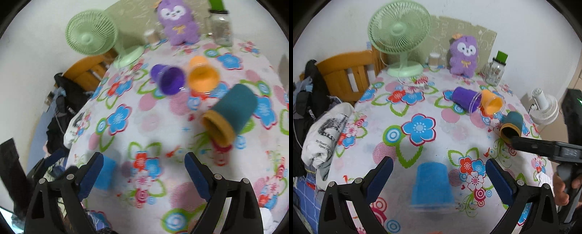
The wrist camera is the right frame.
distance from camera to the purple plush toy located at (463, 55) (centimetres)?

Roughly 42.3 cm.

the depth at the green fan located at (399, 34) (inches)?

Somewhere near 9.6 in.

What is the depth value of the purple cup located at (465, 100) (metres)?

The camera is 0.300 m from the purple cup located at (465, 100).

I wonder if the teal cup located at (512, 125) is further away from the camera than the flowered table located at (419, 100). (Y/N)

N.

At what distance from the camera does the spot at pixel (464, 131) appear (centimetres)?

About 28.3 cm.

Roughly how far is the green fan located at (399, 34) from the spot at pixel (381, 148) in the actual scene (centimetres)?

Around 34.1 cm, point to point.

